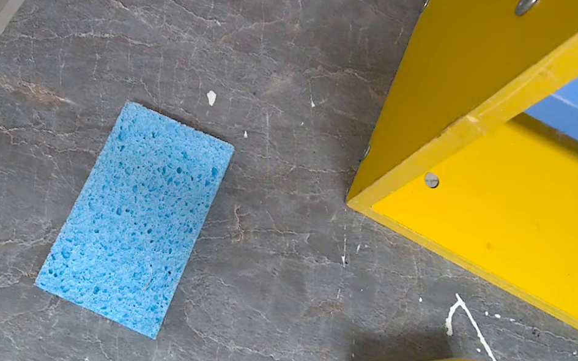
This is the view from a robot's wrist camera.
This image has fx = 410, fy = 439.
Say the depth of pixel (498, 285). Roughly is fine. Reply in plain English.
Looks like 29 cm.
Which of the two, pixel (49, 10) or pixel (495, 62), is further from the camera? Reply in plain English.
That would be pixel (49, 10).
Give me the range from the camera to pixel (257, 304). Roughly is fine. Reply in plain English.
Around 25 cm.
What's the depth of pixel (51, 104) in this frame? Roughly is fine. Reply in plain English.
Estimated at 25 cm.
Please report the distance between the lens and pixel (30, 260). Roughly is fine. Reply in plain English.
22 cm, roughly.
